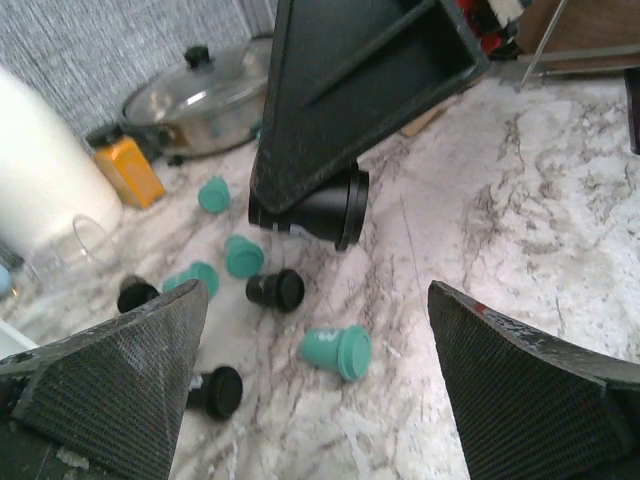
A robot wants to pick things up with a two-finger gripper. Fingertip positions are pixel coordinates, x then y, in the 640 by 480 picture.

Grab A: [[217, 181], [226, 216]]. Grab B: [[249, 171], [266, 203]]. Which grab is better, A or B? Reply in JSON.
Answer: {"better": "A", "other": "misses"}

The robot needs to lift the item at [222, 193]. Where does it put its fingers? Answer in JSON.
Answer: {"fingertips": [[197, 209], [238, 192]]}

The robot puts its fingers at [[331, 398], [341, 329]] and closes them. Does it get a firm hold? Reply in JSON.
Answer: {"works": true}

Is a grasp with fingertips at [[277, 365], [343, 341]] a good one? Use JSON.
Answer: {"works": false, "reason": "finger_hits_object"}

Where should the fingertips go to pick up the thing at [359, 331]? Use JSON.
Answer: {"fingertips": [[289, 354], [386, 363]]}

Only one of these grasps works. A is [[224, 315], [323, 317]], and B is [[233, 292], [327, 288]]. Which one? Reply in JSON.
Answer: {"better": "B", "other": "slips"}

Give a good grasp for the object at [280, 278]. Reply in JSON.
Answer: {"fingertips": [[280, 267], [284, 336]]}

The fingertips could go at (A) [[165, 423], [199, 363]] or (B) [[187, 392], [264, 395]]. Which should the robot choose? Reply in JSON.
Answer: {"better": "B", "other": "misses"}

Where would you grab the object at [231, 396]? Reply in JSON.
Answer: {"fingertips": [[199, 437], [244, 362]]}

